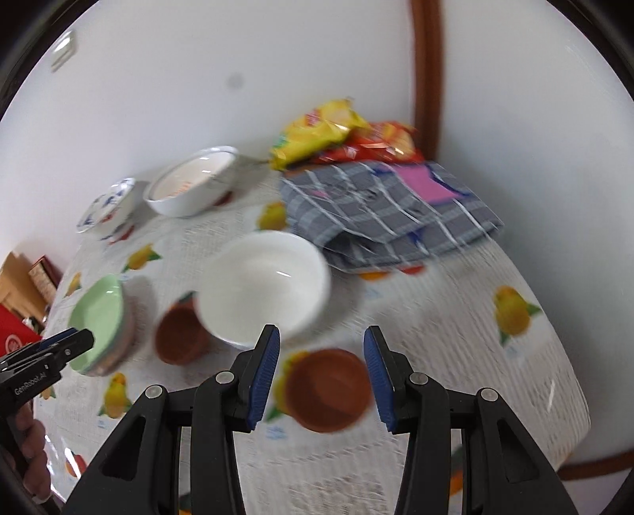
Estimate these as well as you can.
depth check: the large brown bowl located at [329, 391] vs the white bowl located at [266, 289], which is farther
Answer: the white bowl
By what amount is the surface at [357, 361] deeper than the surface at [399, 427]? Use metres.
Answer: approx. 0.126 m
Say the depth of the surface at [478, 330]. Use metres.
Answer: approx. 0.214 m
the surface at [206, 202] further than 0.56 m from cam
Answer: no
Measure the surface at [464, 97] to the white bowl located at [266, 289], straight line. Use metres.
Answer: approx. 0.526 m
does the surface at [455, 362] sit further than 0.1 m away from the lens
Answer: yes
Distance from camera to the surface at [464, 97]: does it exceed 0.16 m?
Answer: yes
